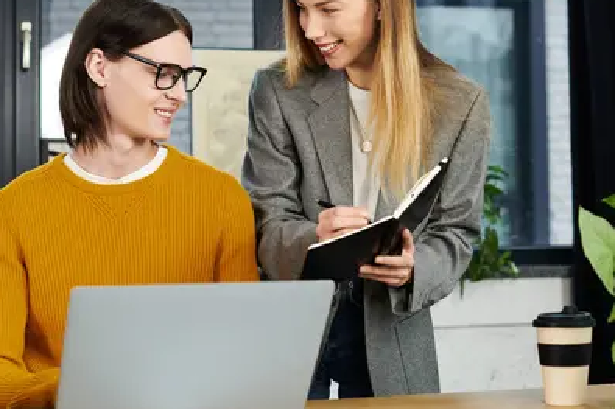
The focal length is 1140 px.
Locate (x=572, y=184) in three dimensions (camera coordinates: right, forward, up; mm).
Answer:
(924, 3962, 70)

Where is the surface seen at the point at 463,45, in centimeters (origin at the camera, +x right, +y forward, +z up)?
(55, 400, 56)

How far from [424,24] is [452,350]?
113cm

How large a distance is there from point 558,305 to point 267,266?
6.80 ft

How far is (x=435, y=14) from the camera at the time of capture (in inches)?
156

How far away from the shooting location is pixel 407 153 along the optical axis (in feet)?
6.73

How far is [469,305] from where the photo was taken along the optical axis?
3751 mm

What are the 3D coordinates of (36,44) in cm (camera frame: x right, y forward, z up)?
(-84, 357, 50)

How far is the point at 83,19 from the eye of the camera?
2018 mm

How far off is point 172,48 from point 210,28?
1.79 m

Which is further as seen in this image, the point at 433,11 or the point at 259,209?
the point at 433,11

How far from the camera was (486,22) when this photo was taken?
4018mm

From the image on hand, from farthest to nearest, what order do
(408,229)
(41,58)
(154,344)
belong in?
(41,58) > (408,229) > (154,344)

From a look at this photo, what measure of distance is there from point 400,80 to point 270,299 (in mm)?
885

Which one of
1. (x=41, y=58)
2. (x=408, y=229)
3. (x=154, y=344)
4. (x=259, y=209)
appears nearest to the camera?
(x=154, y=344)

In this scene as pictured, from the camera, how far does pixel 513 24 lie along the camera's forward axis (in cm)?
404

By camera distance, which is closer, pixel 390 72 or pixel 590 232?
pixel 590 232

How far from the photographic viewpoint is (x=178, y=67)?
1988mm

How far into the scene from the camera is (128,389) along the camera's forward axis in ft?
4.22

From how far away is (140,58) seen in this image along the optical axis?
198cm

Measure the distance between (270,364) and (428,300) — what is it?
2.12ft

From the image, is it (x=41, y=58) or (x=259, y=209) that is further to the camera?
(x=41, y=58)

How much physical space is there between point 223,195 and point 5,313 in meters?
0.47
